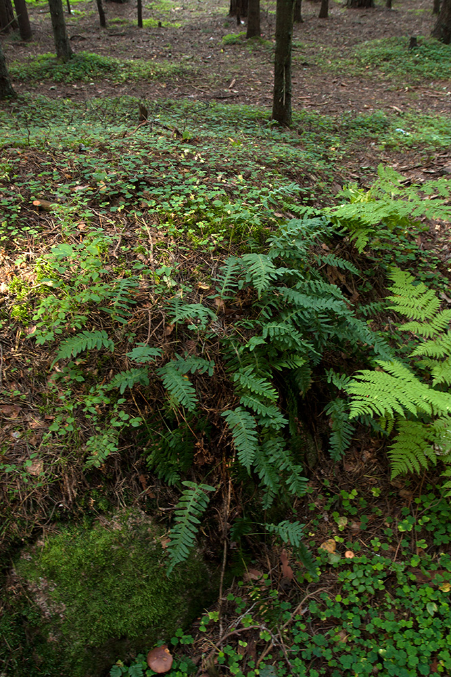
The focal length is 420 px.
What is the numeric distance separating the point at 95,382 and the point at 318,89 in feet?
33.1

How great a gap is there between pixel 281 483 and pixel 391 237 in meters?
2.84

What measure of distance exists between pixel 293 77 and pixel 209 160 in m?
8.38

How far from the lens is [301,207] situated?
372 cm

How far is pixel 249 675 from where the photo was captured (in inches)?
92.6

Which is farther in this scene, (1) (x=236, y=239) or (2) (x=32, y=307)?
(1) (x=236, y=239)

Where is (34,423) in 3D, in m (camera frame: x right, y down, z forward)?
(-1.21, 0.54, 2.68)

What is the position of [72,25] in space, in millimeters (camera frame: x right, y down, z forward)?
(-5512, -11230, 15117)

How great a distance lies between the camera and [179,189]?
3936 mm

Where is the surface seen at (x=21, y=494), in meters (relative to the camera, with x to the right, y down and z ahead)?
(-1.20, 0.92, 2.47)

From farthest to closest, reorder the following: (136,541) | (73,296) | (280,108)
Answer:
(280,108) → (73,296) → (136,541)

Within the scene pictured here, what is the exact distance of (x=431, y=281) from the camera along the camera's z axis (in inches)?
158

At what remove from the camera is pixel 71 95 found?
9375mm

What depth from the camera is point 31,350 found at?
2906 mm

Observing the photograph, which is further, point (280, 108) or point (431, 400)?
point (280, 108)

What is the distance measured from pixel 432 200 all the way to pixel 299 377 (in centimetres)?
206

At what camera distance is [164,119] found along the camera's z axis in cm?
664

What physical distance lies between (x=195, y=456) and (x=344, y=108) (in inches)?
337

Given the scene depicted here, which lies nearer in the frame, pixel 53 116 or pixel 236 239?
pixel 236 239

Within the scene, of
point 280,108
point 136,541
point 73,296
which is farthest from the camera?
point 280,108

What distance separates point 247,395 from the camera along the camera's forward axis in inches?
106

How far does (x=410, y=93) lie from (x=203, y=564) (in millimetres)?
10772

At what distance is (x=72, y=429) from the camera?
8.68 feet
